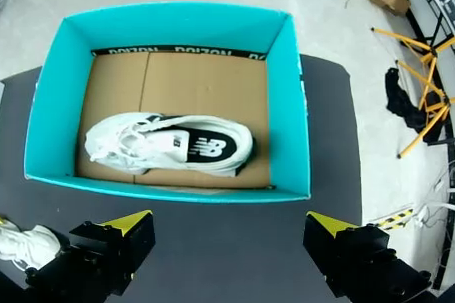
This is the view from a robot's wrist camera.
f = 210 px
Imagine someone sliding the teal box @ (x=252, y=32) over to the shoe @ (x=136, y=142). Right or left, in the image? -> Left.
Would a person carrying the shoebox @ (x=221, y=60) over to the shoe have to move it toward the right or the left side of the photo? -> Left.
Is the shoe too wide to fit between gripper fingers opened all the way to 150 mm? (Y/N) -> N.
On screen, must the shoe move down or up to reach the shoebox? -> Up.
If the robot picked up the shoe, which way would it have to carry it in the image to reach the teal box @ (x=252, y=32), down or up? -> Up.
